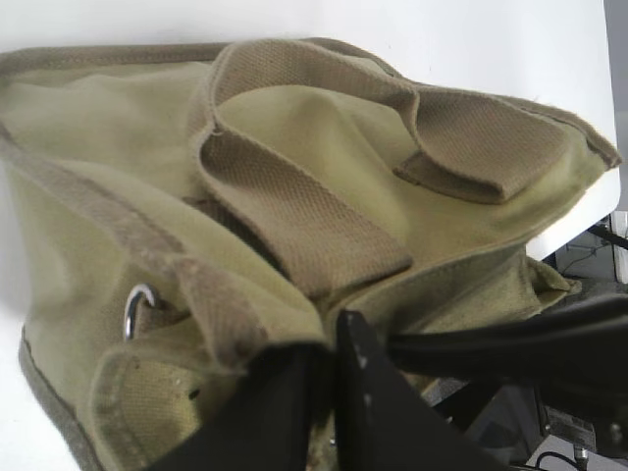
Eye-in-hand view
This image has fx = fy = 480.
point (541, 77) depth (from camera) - 54 centimetres
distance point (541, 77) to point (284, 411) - 56 centimetres
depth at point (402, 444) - 7 centimetres
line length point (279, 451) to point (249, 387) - 2 centimetres
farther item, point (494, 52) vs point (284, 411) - point (494, 52)
